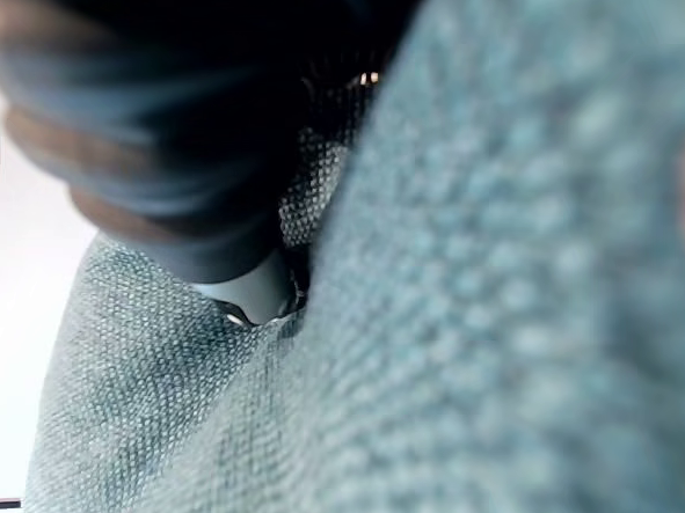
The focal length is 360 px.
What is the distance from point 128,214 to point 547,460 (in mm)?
93

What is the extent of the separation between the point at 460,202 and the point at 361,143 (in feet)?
0.112

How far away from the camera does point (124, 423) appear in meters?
0.094

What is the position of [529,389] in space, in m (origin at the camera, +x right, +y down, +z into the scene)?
(0.021, 0.015, 0.042)

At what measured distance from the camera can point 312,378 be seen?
8.5cm

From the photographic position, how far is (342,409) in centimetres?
7.3

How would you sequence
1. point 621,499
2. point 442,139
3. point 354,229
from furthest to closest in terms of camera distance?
point 354,229, point 442,139, point 621,499

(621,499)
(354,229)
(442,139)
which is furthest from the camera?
(354,229)

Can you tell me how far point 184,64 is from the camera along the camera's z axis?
1.92 inches

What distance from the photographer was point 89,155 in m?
0.068

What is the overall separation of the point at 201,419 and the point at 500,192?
0.291 feet

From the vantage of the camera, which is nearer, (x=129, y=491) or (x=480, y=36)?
(x=480, y=36)

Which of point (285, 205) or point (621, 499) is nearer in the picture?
point (621, 499)

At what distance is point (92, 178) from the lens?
0.247 feet

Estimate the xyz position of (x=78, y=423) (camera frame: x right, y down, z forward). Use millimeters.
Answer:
(-72, 46, 95)

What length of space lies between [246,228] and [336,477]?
2.11 inches

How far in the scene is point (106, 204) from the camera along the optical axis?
83 millimetres

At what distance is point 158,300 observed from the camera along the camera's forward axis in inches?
3.84

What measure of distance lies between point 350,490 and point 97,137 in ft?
0.241

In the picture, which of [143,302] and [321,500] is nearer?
[321,500]

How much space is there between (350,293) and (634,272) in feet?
0.158

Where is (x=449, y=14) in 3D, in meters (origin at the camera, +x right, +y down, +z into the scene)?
(0.016, -0.035, 0.055)

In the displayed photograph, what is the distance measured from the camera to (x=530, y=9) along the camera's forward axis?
0.046m
